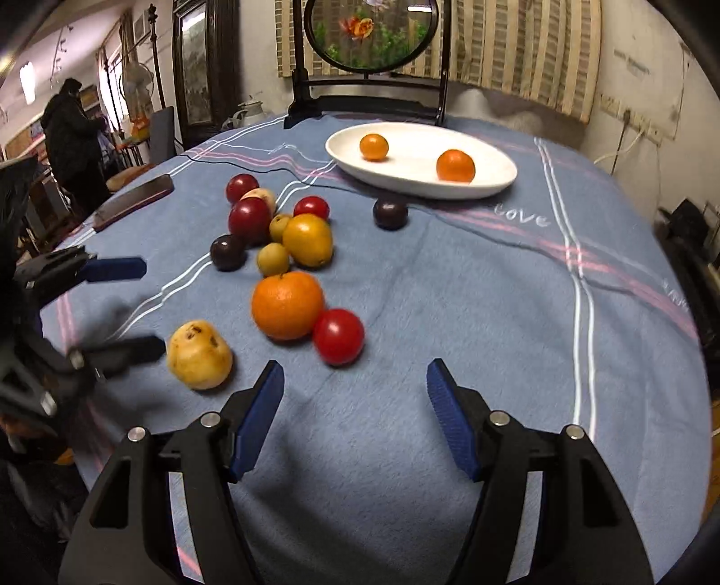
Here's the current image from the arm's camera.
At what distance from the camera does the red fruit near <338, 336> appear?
Approx. 14.2 centimeters.
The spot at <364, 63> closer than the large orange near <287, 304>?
No.
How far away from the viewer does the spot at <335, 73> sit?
Approx. 99.5 centimeters.
